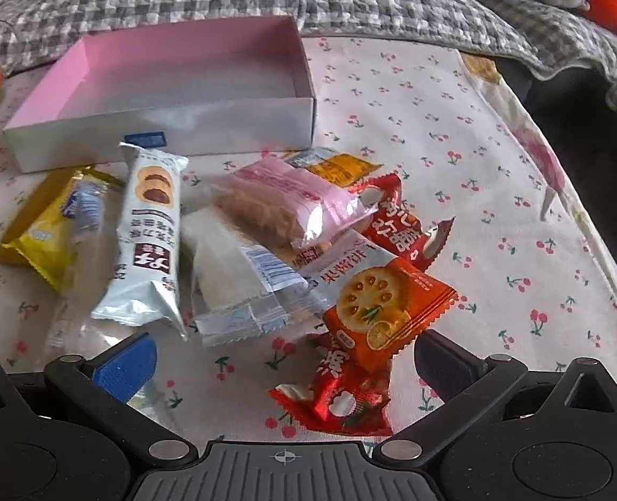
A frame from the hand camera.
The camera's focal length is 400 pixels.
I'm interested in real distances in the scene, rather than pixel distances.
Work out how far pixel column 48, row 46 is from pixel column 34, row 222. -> Straight line: 13.1 inches.
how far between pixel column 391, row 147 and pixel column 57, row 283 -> I get 10.1 inches.
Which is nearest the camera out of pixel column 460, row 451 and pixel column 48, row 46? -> That's pixel column 460, row 451.
